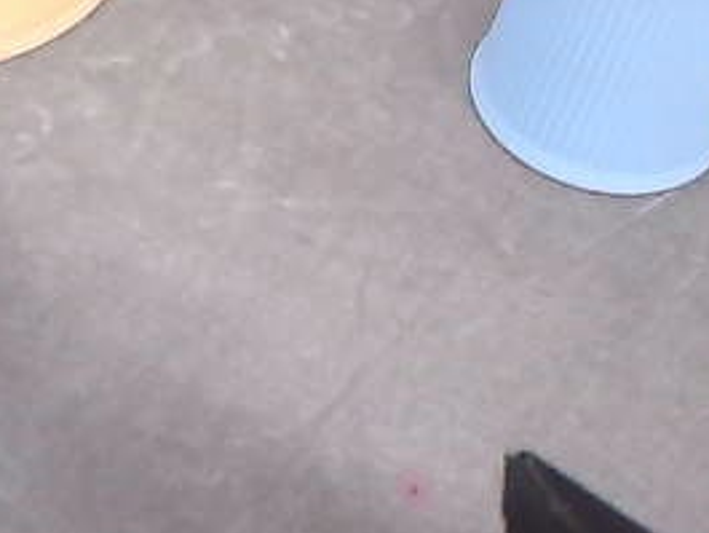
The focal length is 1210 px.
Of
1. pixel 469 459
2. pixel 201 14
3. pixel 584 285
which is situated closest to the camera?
pixel 469 459

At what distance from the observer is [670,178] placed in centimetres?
38.6

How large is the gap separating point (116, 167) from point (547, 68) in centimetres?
13.2

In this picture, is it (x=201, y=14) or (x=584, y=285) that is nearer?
(x=584, y=285)

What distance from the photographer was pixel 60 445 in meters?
0.311

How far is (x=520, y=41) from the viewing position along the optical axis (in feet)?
1.222

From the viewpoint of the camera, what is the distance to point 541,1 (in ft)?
1.177

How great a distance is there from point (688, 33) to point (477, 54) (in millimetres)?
82

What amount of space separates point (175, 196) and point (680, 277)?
0.151 metres

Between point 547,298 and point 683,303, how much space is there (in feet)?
0.129

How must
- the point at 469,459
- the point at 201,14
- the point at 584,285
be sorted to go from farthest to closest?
the point at 201,14 > the point at 584,285 > the point at 469,459

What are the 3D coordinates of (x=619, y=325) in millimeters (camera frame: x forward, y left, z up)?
(358, -74, -16)

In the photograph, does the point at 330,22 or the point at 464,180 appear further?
the point at 330,22

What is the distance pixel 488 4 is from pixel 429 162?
0.258 feet

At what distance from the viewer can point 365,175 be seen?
0.377 m

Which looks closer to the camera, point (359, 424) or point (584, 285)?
point (359, 424)

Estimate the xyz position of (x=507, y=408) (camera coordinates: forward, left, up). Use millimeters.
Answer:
(337, -41, -38)

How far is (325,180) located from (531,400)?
3.57 inches

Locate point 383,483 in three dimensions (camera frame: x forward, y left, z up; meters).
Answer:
(0.319, -0.007, -0.056)

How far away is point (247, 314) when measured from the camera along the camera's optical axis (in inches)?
13.44

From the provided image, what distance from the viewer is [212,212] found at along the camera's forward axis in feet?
1.182

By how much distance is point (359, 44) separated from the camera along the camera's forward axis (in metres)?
0.410

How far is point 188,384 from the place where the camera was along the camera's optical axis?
1.070ft
